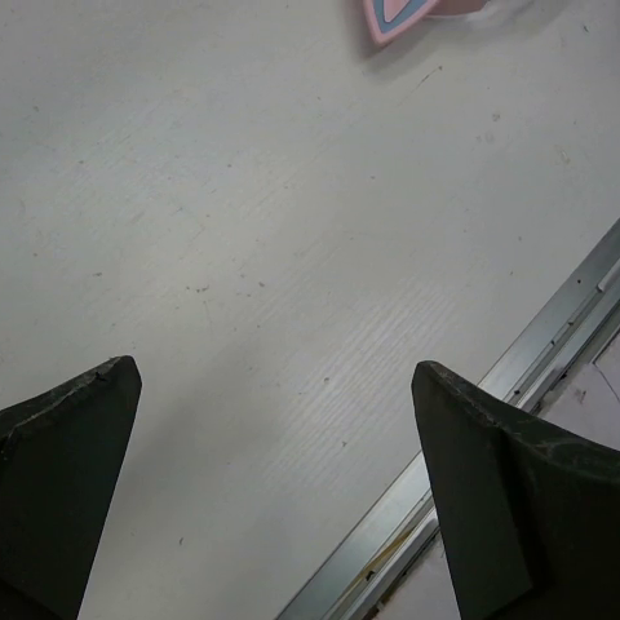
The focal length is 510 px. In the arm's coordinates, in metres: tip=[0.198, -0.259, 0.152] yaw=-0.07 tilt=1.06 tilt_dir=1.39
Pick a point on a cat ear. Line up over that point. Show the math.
Cat ear: pixel (385, 25)
Going straight down, the gripper lands at: (235, 383)
Gap right in the picture ≈ 0.080 m
Gap up in the picture ≈ 0.211 m
Picture right, in the arm's axes = (cos(yaw), sin(yaw)) = (cos(-0.07), sin(-0.07)) = (0.998, -0.070)
Picture up, in the arm's axes = (-sin(yaw), cos(yaw)) = (0.070, 0.998)
Move = gap right * picture right + gap up * picture up = 0.080 * (0.998, -0.070) + 0.211 * (0.070, 0.998) = (0.095, 0.205) m
Goal = tip + move = (0.198, -0.259) + (0.095, 0.205) = (0.293, -0.054) m
Distance to move = sqrt(0.095^2 + 0.205^2) = 0.226 m
Lined up to begin with (within 0.02 m)? 0.226 >= 0.02, so no
